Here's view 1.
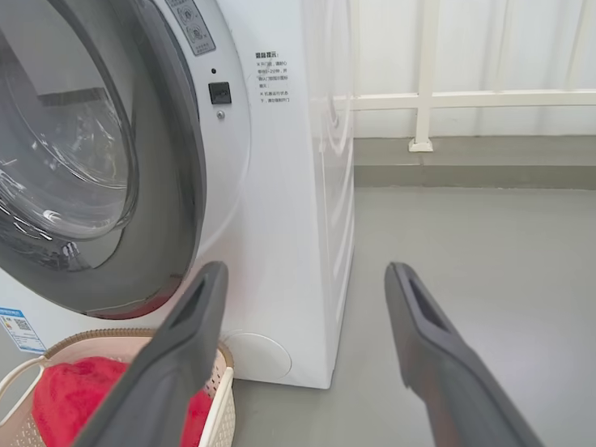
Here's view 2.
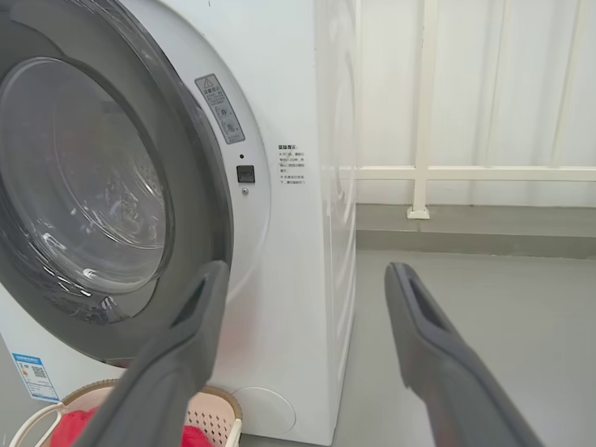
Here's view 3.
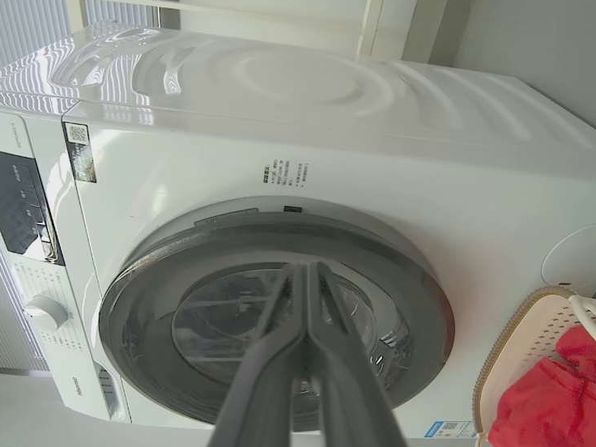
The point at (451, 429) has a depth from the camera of 0.663 m.
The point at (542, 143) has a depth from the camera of 0.513 m.
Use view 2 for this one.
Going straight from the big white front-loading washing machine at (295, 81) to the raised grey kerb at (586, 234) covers 1.178 m.
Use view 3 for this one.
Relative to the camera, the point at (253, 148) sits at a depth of 0.423 m.
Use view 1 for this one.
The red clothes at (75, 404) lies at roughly 0.488 m from the camera.
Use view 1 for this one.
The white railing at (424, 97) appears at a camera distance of 1.250 m.
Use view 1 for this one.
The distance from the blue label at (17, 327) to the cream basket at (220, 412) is 0.485 m.
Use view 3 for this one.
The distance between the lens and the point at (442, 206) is 0.451 m.
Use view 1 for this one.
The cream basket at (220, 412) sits 0.453 m from the camera.
